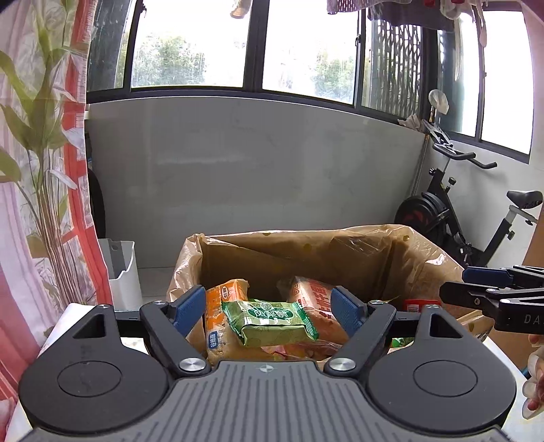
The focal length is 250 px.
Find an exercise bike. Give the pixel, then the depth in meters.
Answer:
(452, 211), 1.258 meters

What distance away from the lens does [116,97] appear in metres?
1.068

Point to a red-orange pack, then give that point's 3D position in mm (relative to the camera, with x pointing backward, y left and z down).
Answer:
(316,296), at (-266, -53, 71)

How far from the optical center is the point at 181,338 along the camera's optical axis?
7.3 centimetres

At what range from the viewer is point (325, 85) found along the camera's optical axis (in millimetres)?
1437

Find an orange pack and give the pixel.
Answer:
[221, 306]

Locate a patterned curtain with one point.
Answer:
(41, 170)

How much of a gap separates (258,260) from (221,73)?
1.347 metres

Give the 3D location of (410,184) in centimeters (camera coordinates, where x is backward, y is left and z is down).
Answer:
(-175.5, -112.2, -36.2)

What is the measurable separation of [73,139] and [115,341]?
64.3cm

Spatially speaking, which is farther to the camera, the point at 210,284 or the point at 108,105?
the point at 108,105

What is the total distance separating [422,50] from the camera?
1.472 meters

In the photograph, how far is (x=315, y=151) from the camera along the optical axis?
1449 millimetres

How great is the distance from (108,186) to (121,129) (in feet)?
1.048

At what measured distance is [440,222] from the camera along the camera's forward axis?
1.325 meters

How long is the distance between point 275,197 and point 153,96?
3.002 ft

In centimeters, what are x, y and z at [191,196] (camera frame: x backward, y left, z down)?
(-134.7, 41.3, -18.4)

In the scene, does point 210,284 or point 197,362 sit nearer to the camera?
point 197,362

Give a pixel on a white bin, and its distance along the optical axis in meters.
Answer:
[122, 272], 0.786 meters

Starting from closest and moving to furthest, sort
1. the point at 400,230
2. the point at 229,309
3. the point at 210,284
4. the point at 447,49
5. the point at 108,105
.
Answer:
1. the point at 229,309
2. the point at 210,284
3. the point at 400,230
4. the point at 108,105
5. the point at 447,49

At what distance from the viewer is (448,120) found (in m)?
1.516

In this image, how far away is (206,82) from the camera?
1242 millimetres

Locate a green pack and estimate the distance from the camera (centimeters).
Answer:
(272, 323), 18.0 centimeters
